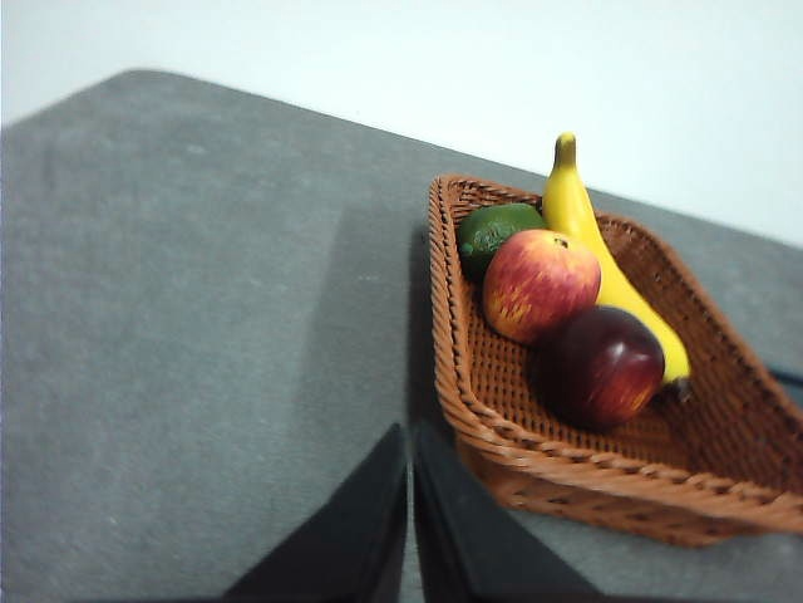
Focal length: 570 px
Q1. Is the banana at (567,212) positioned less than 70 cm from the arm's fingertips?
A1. Yes

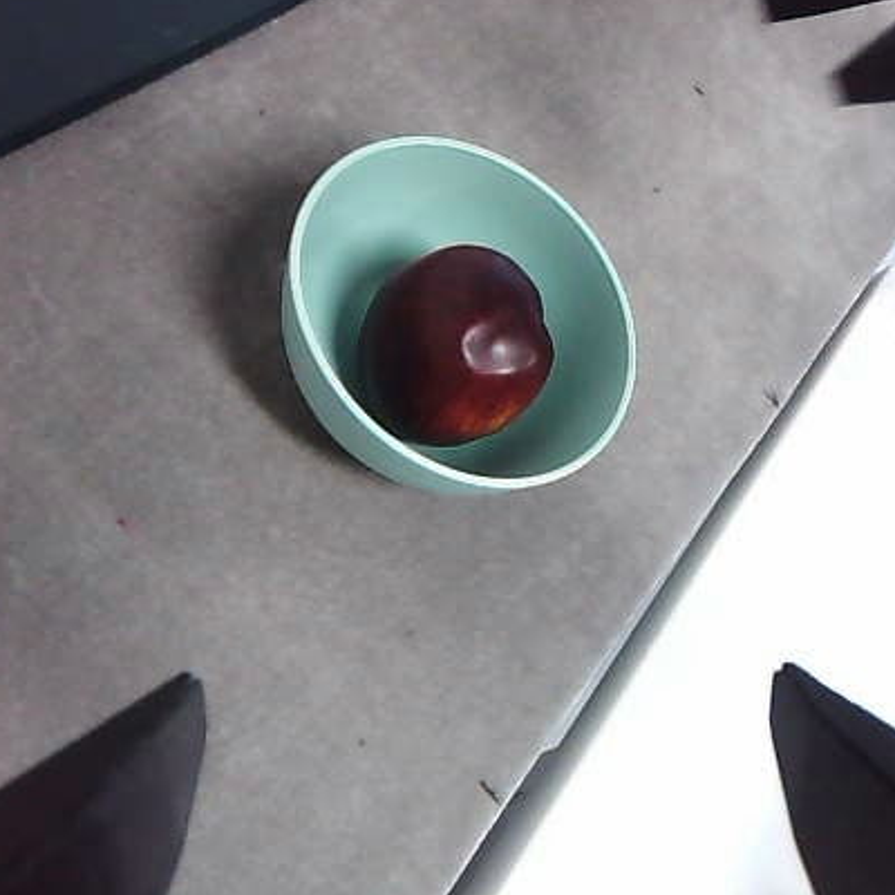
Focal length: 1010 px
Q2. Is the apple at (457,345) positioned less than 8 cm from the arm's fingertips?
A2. No

